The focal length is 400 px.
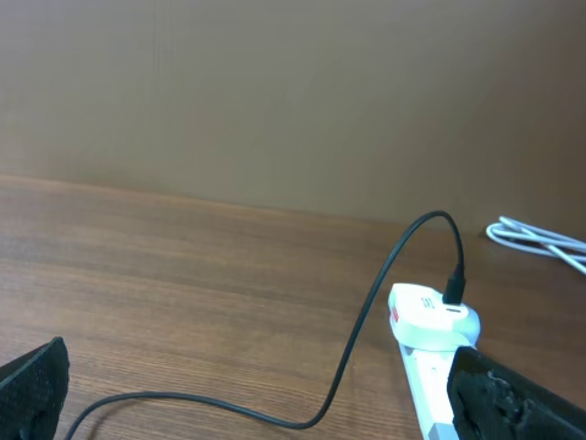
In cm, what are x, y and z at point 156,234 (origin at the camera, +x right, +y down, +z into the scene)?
(-18.1, 1.9, 51.2)

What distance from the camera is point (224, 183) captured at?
0.620m

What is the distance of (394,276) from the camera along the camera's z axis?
1.628ft

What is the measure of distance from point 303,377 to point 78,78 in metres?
0.518

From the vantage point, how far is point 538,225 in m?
0.638

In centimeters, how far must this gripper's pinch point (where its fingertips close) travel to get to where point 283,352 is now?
26.9

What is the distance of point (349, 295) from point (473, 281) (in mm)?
174

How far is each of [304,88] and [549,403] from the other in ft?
1.744

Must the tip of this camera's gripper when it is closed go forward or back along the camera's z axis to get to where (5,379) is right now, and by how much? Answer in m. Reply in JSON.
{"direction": "back", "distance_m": 0.027}

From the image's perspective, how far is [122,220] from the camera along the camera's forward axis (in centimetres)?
53.0

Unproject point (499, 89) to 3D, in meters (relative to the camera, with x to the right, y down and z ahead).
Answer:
(0.277, -0.175, 0.553)

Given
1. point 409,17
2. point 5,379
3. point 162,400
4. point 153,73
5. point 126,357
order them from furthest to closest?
point 153,73 > point 409,17 > point 126,357 > point 162,400 > point 5,379

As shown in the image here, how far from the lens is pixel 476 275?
20.77 inches

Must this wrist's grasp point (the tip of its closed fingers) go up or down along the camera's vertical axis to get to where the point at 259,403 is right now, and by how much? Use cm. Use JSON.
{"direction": "down", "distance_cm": 10.4}

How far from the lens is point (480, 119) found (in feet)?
1.872

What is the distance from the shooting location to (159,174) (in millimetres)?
616

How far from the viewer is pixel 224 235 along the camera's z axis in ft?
1.750

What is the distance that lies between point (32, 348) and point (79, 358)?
0.043 meters

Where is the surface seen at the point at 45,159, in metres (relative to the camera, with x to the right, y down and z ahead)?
(-0.402, -0.098, 0.609)

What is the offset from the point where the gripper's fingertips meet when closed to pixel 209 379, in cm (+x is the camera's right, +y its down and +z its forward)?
(-5.9, 9.3, 21.7)

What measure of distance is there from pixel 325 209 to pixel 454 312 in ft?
1.038

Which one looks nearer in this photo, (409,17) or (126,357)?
(126,357)

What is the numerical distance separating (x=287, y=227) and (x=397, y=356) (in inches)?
10.19

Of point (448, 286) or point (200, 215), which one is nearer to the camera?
point (448, 286)

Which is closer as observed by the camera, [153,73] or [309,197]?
[153,73]

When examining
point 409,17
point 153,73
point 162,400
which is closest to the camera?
point 162,400

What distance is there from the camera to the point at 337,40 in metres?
0.529
